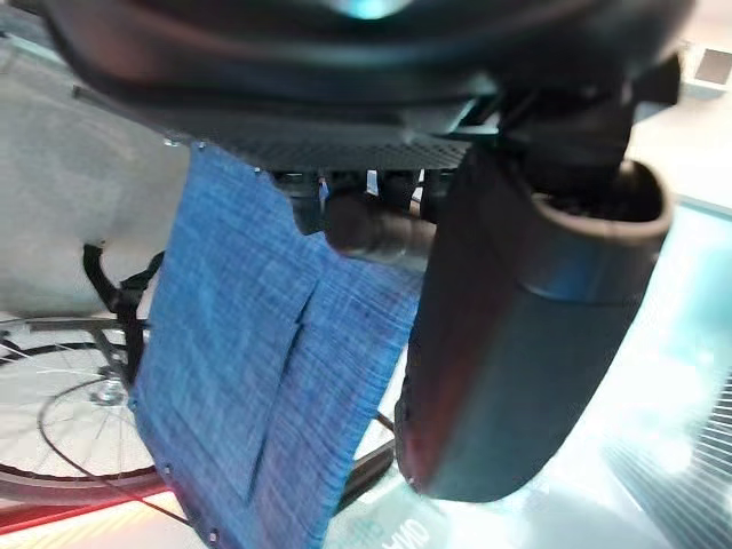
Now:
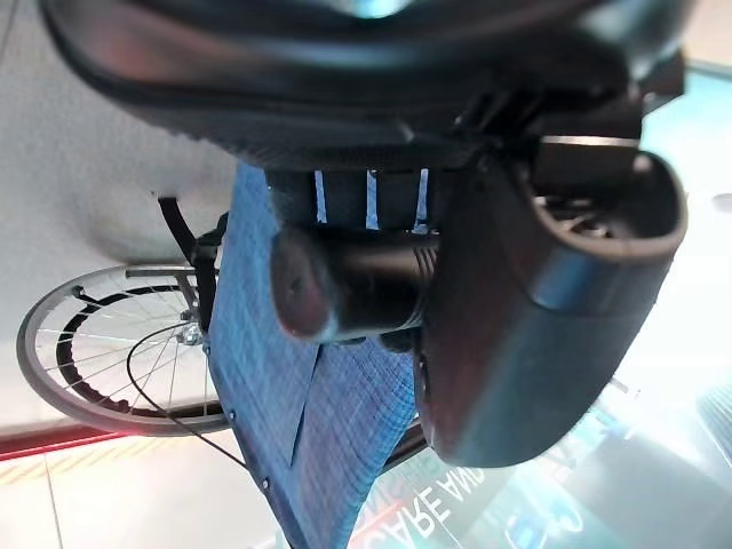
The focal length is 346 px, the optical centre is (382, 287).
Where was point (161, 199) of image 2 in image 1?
[85, 245]
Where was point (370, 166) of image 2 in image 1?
on the gripper
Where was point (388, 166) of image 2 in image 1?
on the gripper
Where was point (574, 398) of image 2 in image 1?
on the gripper
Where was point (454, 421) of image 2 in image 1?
on the gripper
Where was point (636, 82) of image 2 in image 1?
on the gripper
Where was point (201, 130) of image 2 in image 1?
on the gripper
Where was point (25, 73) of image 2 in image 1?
out of view
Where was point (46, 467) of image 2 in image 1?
out of view
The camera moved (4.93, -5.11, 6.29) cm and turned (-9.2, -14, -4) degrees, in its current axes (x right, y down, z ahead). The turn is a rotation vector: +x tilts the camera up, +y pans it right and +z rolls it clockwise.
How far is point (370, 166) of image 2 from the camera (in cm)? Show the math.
Match in image 1: it moves with the camera, so can't triangulate
Depth by eye ~ 7.5 cm
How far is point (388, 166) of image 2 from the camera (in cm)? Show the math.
Match in image 1: it moves with the camera, so can't triangulate
Depth by eye ~ 7.3 cm
